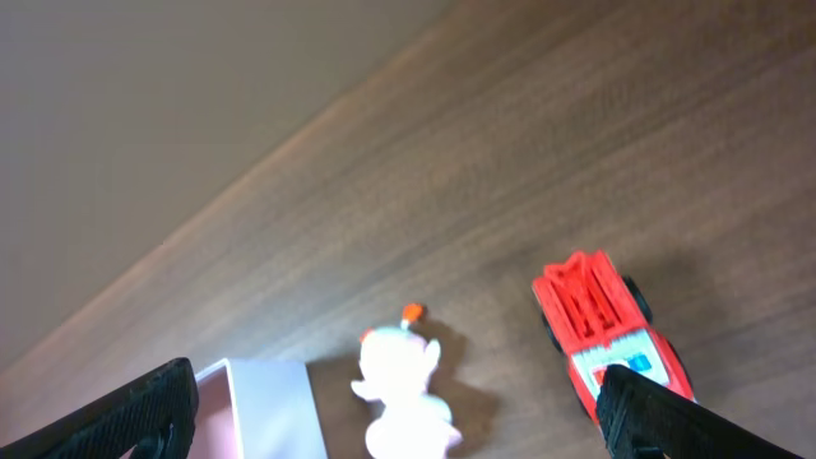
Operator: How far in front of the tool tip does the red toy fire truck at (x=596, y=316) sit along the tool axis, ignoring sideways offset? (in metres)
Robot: 0.113
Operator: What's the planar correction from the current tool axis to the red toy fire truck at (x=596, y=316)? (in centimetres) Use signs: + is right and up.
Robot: +10.4, -6.6
